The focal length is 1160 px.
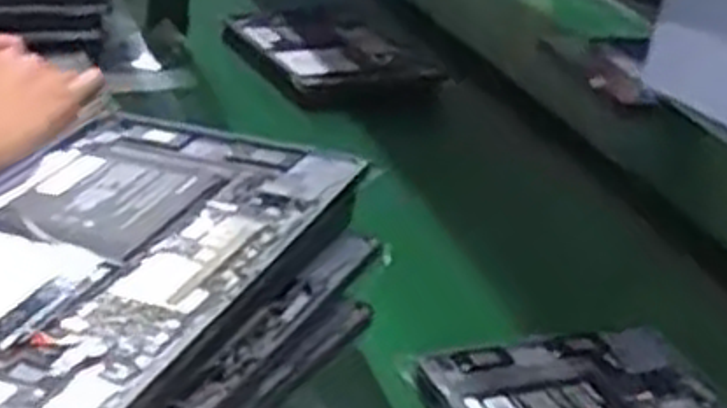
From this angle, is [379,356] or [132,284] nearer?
[132,284]

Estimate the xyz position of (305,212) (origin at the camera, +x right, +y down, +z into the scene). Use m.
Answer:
(-0.028, 0.004, 0.552)

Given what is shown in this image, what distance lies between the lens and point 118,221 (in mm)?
551

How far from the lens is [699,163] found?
4.321 ft

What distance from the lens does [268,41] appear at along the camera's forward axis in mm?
1273

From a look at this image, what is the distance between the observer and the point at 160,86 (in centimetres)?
123.4

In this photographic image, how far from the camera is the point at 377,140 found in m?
1.168

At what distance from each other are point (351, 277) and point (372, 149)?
0.617m

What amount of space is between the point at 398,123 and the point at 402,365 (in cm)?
48.4

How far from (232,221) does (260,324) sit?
0.193ft

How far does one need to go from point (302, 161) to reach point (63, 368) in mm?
204

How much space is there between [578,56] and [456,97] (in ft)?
0.982

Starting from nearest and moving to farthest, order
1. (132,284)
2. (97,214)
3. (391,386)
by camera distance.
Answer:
(132,284) → (97,214) → (391,386)

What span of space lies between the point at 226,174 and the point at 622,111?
795 mm

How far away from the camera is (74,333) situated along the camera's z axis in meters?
0.462

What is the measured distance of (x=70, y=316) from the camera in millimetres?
471

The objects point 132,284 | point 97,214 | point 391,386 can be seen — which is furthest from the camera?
point 391,386

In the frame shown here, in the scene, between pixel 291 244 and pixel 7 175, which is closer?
pixel 291 244

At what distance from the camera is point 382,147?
1.168m

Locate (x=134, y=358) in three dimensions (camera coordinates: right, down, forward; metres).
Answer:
(-0.090, 0.060, 0.450)

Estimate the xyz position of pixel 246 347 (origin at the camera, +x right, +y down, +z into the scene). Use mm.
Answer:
(-52, 63, 508)

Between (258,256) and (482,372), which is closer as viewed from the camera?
(258,256)

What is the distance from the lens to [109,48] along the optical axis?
4.305ft
